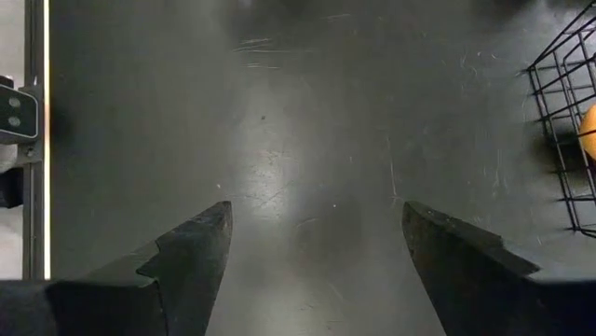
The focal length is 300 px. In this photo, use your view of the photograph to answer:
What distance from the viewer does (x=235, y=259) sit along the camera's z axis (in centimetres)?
27.7

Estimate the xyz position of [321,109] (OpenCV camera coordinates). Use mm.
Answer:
(24, -57, 296)

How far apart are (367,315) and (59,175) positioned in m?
0.321

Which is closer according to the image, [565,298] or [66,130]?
[565,298]

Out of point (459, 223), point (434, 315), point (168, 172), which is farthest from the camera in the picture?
point (168, 172)

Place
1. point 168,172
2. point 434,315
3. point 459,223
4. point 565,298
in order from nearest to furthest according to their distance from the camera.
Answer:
point 565,298 < point 459,223 < point 434,315 < point 168,172

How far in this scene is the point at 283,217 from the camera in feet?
0.923

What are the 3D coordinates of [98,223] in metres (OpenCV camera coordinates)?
(-0.189, 0.053, 0.287)

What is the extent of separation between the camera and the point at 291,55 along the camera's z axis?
306 millimetres

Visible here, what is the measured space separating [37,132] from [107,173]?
7.7 centimetres

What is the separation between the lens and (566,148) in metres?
0.281

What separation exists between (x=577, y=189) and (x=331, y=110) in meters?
0.236

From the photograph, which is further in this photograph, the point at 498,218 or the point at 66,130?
the point at 66,130

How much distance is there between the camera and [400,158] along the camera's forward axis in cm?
28.6

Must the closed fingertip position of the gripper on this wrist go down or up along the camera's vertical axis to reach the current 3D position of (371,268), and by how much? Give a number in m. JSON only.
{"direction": "down", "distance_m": 0.071}

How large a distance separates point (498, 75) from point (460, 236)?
0.949ft

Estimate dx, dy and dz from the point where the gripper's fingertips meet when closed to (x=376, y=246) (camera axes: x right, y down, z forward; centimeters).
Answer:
(6.2, 5.2, 16.5)

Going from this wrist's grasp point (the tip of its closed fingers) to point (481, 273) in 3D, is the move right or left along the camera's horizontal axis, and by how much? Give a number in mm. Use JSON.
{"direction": "right", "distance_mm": 32}

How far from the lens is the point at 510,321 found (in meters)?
0.061

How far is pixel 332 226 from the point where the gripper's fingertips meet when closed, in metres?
0.174

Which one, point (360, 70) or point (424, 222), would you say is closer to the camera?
point (424, 222)

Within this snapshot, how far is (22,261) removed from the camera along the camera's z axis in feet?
0.921

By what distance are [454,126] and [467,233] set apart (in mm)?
242

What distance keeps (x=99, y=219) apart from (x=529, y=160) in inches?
16.11

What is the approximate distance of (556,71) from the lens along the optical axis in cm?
29.4

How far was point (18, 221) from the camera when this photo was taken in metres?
0.288

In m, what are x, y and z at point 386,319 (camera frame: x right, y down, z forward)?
(0.078, 0.132, 0.263)
